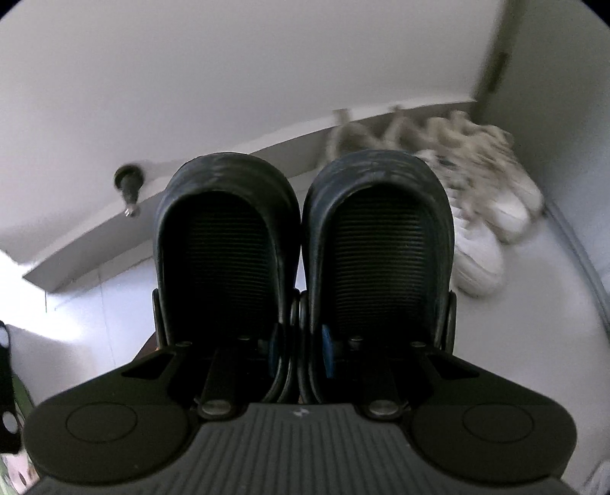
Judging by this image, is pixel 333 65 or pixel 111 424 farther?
pixel 333 65

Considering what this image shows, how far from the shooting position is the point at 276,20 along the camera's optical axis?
221mm

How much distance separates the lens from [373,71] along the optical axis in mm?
332

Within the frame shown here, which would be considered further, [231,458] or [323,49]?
[323,49]

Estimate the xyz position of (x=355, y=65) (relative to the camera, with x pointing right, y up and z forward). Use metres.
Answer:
(0.067, 0.262, 0.314)

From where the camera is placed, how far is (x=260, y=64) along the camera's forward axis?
10.33 inches

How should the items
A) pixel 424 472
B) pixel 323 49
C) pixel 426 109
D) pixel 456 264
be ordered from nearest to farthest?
pixel 424 472, pixel 323 49, pixel 456 264, pixel 426 109

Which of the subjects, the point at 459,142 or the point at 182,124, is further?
the point at 459,142

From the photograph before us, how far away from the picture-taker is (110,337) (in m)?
0.316

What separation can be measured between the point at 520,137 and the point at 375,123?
320 mm

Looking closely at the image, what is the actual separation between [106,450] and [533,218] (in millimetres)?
624

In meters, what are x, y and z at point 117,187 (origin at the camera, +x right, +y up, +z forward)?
(-0.234, 0.089, 0.288)

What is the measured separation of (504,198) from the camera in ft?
1.169

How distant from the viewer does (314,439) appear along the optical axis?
4.9cm

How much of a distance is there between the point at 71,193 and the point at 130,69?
0.565ft

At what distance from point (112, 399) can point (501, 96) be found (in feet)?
2.186

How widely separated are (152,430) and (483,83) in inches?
26.40

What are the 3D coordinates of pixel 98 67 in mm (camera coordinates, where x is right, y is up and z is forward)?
(-200, 185, 169)

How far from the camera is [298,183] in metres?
0.429

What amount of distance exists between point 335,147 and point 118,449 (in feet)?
1.207

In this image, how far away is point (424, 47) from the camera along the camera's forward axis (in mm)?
318

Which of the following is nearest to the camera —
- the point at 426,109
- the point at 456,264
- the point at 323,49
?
the point at 323,49

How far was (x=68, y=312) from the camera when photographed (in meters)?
0.325
